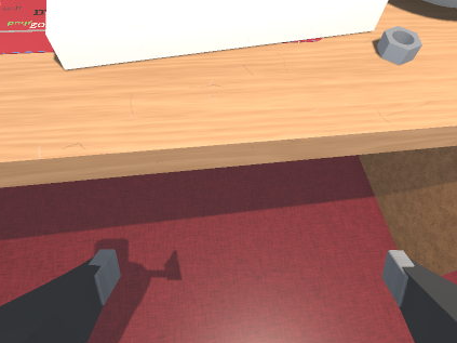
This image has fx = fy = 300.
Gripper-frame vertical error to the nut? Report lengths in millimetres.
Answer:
78 millimeters up
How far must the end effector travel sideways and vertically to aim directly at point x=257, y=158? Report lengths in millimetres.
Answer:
4 millimeters right, 12 millimeters up
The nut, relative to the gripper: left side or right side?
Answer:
Right
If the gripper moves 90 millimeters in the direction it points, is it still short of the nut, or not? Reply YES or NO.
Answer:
YES
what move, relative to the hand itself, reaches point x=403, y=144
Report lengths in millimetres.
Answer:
109 millimeters right, 16 millimeters up, 110 millimeters forward
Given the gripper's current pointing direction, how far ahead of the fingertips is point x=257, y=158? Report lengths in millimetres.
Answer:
91 millimeters
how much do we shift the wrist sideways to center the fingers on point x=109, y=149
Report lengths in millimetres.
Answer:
80 millimeters left
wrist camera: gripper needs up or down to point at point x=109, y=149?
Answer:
Up
